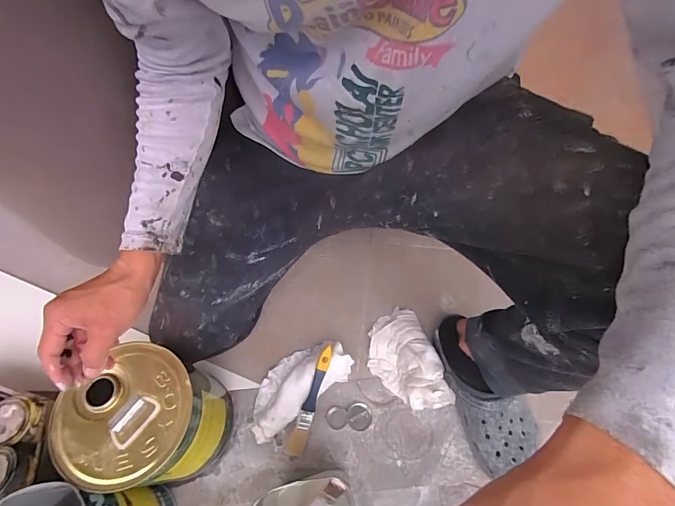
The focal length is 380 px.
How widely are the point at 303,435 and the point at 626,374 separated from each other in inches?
21.01

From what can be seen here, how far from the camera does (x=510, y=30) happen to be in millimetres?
239

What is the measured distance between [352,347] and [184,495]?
340 millimetres

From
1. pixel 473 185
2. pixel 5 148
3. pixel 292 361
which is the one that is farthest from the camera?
pixel 292 361

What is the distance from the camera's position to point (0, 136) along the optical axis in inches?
17.28

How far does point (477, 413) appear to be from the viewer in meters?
0.58

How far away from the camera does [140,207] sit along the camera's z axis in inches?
15.46

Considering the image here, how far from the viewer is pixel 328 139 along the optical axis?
385 millimetres

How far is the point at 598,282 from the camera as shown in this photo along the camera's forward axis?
10.86 inches

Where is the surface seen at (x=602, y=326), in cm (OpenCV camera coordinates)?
(19.7, 5.5, 28.7)

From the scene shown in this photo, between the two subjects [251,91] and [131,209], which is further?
[251,91]

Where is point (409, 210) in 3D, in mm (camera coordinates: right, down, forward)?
(79, -47, 421)

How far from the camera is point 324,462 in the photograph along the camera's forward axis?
0.60 metres

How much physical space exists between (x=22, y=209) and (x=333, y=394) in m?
0.58

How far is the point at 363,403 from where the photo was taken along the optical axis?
637mm

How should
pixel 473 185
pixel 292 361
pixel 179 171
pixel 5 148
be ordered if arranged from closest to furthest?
1. pixel 473 185
2. pixel 179 171
3. pixel 5 148
4. pixel 292 361

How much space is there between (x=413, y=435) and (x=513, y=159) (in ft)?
1.51

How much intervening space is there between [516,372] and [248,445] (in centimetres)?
41.9

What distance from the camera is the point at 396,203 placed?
43.2 centimetres

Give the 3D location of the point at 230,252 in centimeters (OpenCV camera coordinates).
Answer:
(-14.3, -0.1, 51.3)

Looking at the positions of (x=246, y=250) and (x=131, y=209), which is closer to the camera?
(x=131, y=209)

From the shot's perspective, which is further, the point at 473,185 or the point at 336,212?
the point at 336,212

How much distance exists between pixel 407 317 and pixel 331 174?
1.092ft
